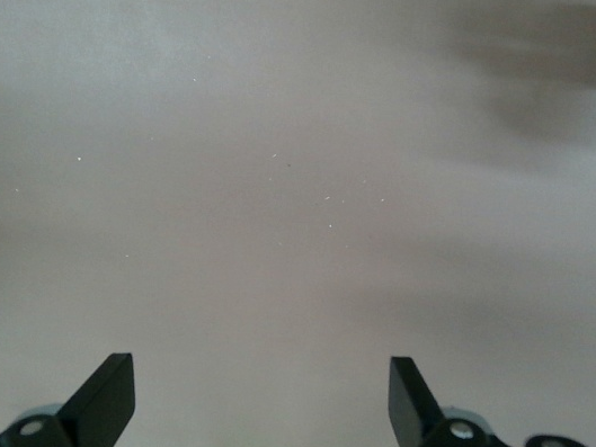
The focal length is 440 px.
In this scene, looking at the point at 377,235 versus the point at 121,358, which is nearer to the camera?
the point at 121,358

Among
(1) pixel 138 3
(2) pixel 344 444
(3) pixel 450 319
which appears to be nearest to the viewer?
(1) pixel 138 3

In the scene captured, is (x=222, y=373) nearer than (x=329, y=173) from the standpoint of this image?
No

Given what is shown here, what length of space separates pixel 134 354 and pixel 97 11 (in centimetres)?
47.5

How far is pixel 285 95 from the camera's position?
0.554 m

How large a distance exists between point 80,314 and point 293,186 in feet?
1.198

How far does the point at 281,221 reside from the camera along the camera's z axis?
59.3 cm

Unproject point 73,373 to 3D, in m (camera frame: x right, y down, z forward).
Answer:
(-0.339, 0.226, 0.658)

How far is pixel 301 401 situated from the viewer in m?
0.657

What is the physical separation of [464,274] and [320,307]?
205 millimetres

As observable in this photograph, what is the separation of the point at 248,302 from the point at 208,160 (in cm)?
20.6

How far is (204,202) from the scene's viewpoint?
1.935 feet

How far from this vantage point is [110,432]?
13.1cm

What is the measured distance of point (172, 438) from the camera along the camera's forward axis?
26.78 inches

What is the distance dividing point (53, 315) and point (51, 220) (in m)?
0.145

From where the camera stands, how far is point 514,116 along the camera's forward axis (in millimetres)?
552

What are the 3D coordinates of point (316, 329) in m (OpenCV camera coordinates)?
(0.026, 0.151, 0.629)

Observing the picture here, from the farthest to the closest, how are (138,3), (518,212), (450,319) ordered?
1. (450,319)
2. (518,212)
3. (138,3)

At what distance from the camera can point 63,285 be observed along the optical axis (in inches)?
24.61

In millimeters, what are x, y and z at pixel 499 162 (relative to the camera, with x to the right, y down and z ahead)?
(263, -80, 566)

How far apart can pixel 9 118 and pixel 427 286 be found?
611 millimetres

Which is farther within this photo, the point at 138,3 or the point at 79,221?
the point at 79,221

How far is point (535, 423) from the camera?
2.148 ft
